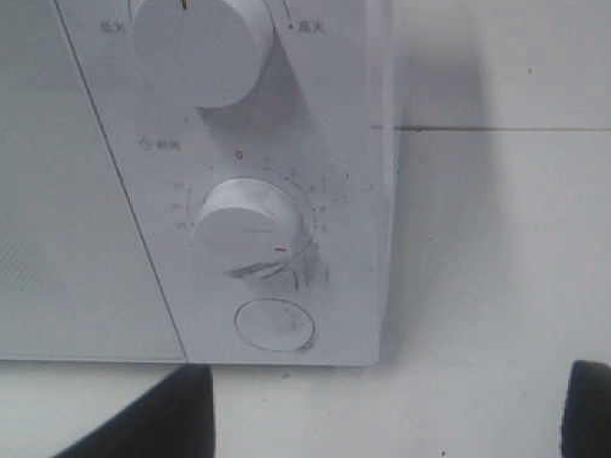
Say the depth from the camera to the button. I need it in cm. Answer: 27.7 cm
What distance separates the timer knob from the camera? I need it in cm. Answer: 21.8 cm
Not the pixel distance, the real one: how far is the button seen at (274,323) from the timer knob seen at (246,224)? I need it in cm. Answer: 7.3 cm
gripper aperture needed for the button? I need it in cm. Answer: 3.6 cm
